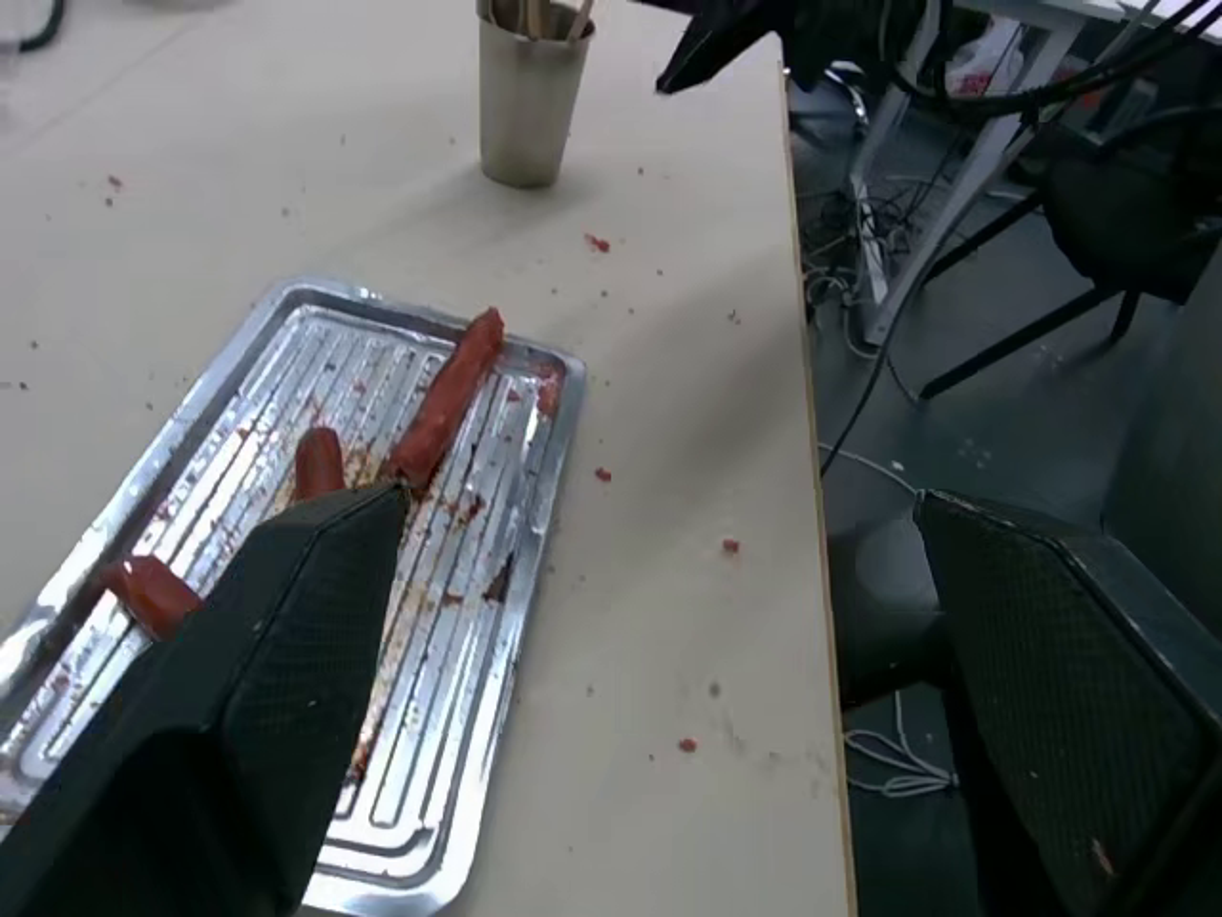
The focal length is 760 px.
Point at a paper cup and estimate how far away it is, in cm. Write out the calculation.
Location: (529, 94)
Edge pixels: (480, 94), (577, 94)
Apparent span = 577 − 480 = 97 px
Physical span ≈ 5.3 cm
Distance = focal length × physical span / apparent span = 760 × 5.3 / 97 = 41.5 cm
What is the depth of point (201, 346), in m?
0.319
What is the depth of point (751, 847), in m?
0.234
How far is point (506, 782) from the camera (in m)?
0.228
